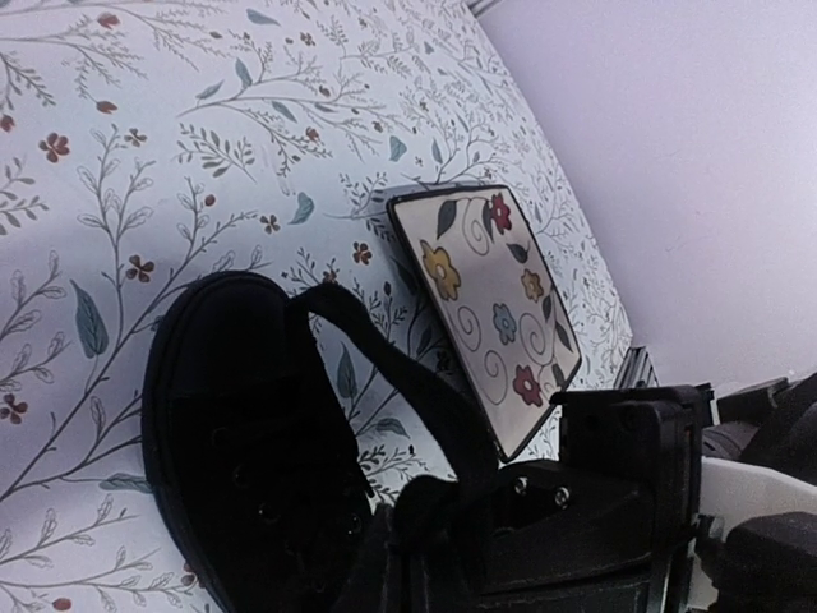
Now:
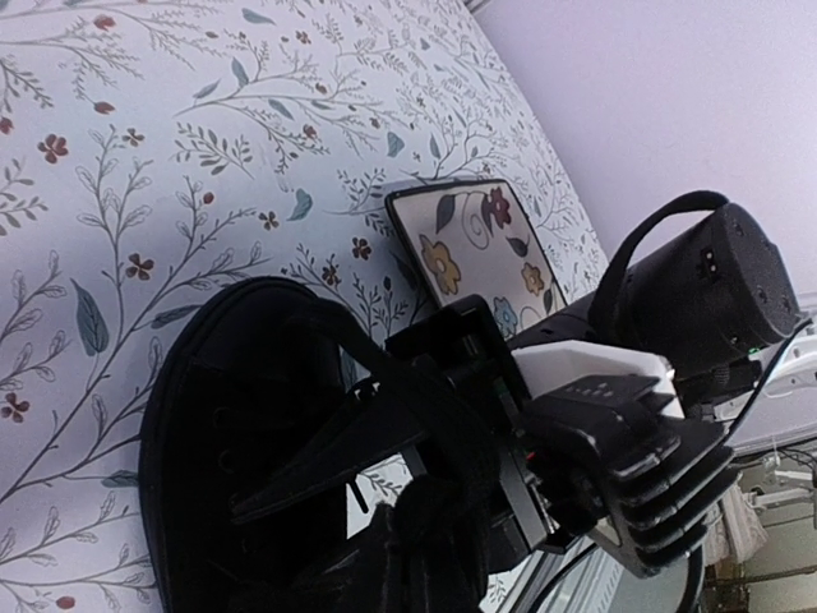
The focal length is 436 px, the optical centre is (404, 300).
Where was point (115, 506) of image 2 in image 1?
[112, 509]
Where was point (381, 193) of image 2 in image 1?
[382, 197]
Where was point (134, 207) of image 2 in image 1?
[135, 208]
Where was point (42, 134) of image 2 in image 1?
[44, 133]
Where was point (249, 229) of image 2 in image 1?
[250, 232]
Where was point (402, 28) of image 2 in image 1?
[406, 31]
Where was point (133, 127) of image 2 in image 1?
[135, 127]
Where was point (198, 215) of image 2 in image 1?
[199, 217]
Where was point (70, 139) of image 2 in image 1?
[72, 138]
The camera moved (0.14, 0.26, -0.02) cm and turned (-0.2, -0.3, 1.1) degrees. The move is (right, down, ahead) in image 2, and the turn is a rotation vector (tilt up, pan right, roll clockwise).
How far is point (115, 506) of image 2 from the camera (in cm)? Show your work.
In image 1: (112, 509)
Lens distortion: too large to triangulate
Depth by eye ≈ 13.6 cm
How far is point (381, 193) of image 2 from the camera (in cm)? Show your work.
In image 1: (382, 197)
Lens distortion: small
Corrected for the turn = (382, 197) rotated by (0.2, 0.3, -1.1) degrees = (382, 196)
Shift in y = 196 - 193 = 3 px, too small to triangulate
Depth by eye ≈ 31.9 cm
